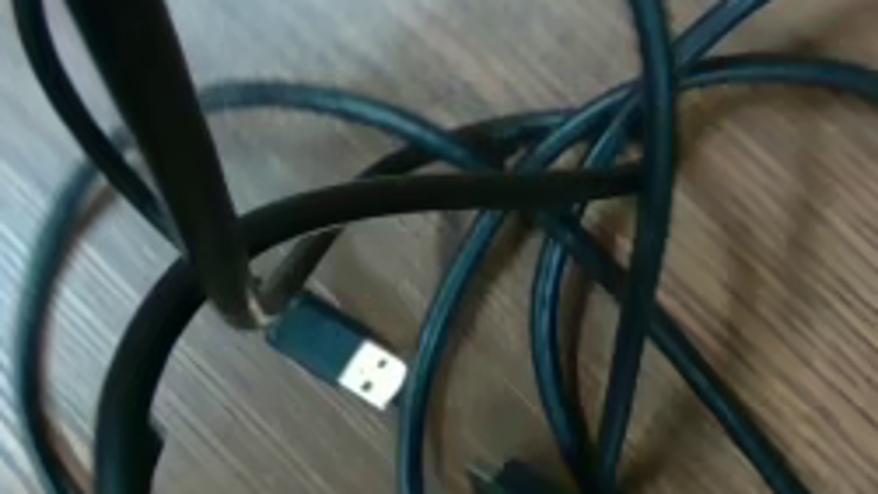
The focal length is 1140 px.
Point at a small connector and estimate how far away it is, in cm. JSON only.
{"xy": [316, 334], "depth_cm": 26.1}
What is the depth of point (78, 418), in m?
0.289
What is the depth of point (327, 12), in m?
0.254
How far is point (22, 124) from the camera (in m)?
0.284
